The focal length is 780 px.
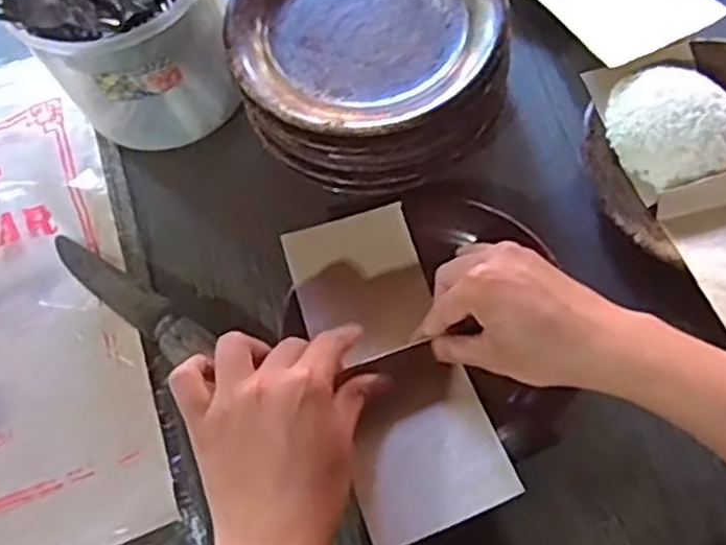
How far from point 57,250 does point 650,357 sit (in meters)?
0.413

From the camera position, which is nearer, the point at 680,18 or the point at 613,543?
the point at 613,543

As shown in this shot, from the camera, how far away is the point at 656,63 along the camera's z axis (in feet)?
1.757

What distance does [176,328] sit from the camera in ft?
1.745

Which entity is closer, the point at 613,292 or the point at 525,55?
the point at 613,292

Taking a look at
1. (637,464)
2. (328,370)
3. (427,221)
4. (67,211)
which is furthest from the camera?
(67,211)

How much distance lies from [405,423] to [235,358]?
0.115 metres

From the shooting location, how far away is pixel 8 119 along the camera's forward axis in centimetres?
62.6

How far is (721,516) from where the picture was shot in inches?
18.27

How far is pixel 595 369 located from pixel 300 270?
20.3 cm

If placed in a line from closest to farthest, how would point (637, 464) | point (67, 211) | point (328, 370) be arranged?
1. point (328, 370)
2. point (637, 464)
3. point (67, 211)

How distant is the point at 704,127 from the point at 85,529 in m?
0.469

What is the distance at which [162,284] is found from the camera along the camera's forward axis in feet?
1.855

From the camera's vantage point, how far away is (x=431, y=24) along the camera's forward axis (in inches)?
20.90

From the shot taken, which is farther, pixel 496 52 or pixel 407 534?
pixel 496 52

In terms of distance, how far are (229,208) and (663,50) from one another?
0.344m

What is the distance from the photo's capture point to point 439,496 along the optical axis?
0.461 metres

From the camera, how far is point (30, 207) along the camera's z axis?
0.599 meters

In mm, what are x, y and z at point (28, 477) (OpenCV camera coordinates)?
(-206, 125, 527)

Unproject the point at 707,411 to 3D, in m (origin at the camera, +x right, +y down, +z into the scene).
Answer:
(0.180, 0.072, 0.400)

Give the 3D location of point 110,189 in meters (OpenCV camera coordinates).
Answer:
(-0.185, -0.063, 0.596)

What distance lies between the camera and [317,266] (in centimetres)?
52.6

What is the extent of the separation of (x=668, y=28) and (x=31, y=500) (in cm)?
52.7
